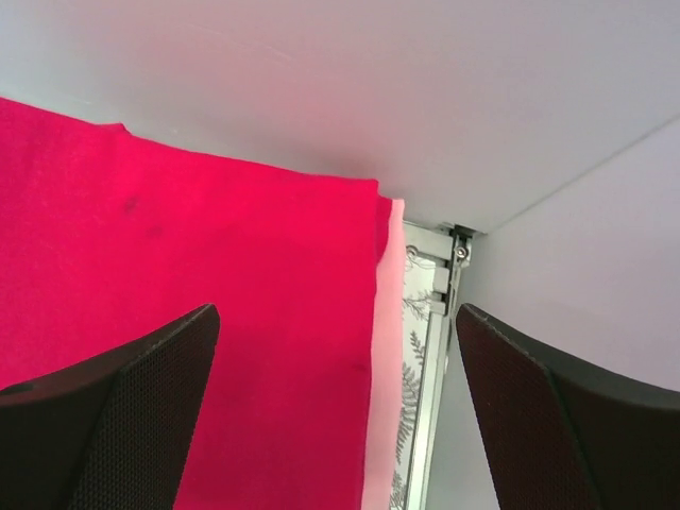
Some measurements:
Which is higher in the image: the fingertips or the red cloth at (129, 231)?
the red cloth at (129, 231)
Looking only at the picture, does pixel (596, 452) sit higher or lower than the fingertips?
lower
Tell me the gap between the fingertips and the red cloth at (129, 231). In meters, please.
0.163 meters
